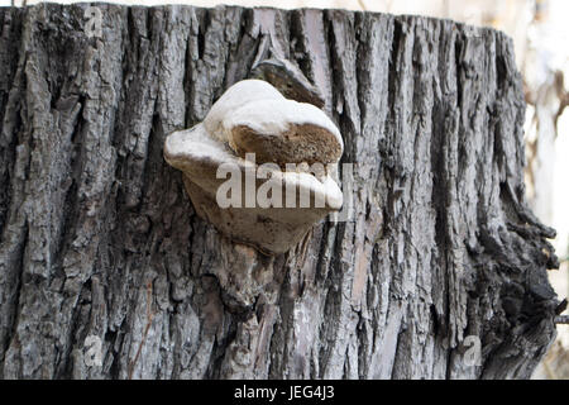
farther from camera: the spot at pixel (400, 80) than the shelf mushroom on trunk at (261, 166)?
yes
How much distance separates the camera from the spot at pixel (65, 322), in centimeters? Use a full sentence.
The spot at pixel (65, 322) has a depth from the camera of 72 centimeters.
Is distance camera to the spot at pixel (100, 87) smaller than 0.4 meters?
no
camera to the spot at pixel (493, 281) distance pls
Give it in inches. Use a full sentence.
Relative to the camera, the spot at pixel (493, 281) sits at a depth of 31 inches.
